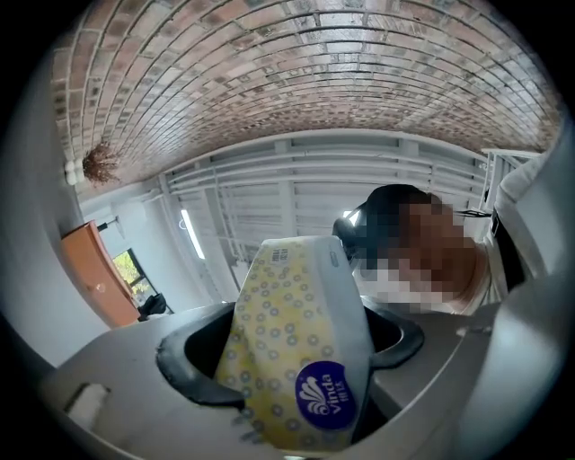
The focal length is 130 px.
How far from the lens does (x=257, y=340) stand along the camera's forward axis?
6.7 centimetres
